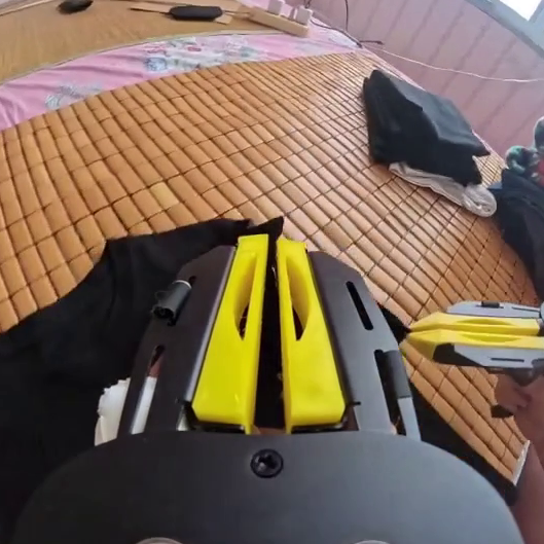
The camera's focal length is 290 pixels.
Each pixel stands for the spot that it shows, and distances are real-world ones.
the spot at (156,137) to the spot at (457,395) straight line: 52.7 cm
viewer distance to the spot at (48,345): 21.5 cm
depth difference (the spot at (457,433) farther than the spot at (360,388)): 20.6 cm
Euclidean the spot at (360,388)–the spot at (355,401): 0.4 cm
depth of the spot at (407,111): 42.6 cm
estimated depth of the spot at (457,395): 30.2 cm
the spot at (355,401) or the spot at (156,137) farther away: The spot at (156,137)
